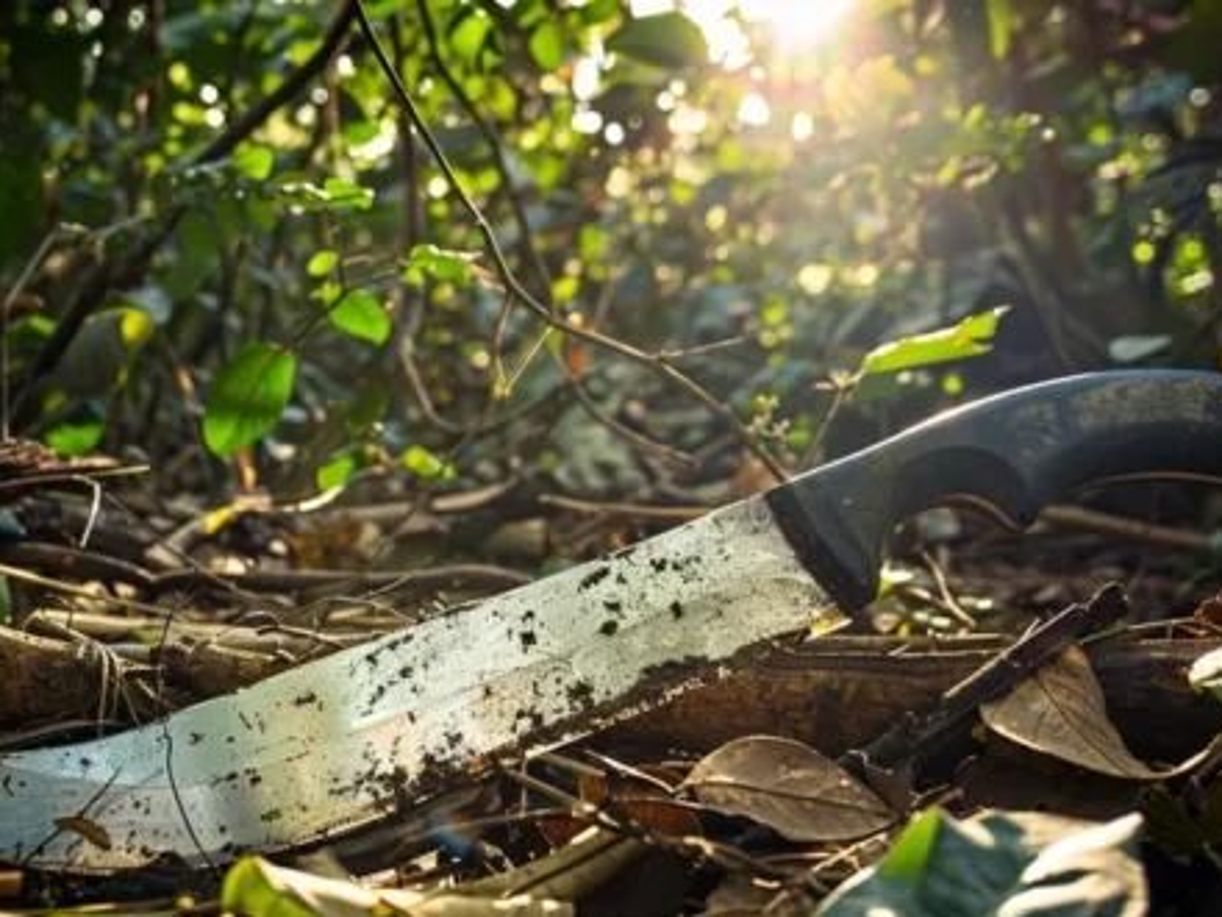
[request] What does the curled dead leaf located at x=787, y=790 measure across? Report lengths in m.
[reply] 0.022
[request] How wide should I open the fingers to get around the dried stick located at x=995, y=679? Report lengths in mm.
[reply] 9
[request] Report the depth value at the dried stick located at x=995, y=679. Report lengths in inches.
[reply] 15.6
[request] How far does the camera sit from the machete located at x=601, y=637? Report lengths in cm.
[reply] 42.1
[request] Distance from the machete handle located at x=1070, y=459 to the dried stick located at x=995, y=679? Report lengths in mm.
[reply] 72
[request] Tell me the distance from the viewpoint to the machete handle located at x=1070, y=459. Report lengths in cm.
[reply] 42.9
